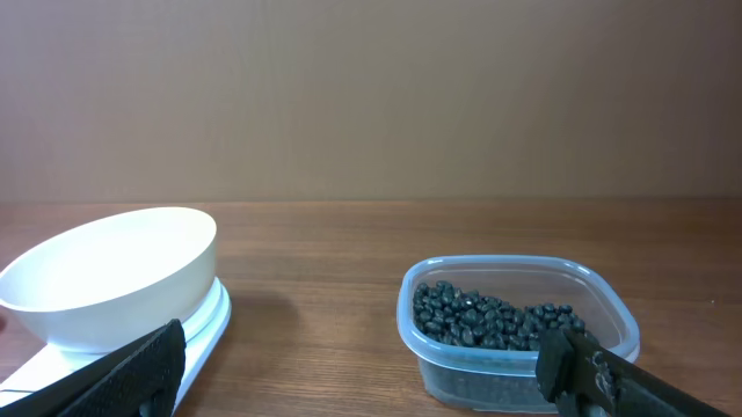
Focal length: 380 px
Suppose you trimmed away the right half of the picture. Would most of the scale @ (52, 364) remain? Yes.
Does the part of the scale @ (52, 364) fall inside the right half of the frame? No.
